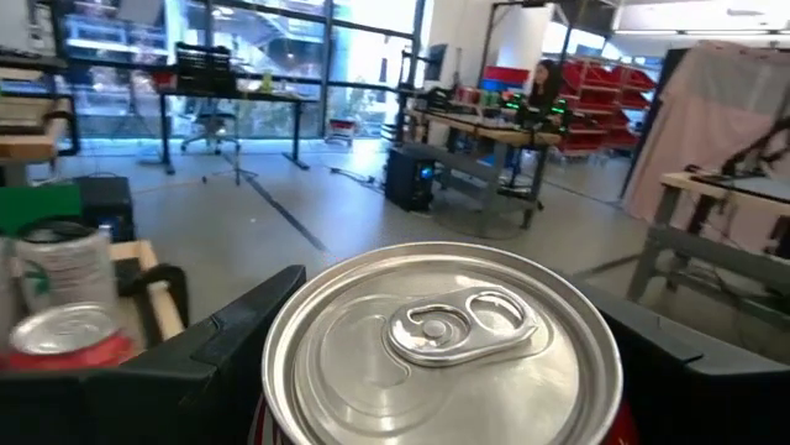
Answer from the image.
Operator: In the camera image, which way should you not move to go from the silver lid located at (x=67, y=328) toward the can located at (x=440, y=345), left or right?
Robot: Left
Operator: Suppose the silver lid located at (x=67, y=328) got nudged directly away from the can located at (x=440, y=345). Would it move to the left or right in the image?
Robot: Left
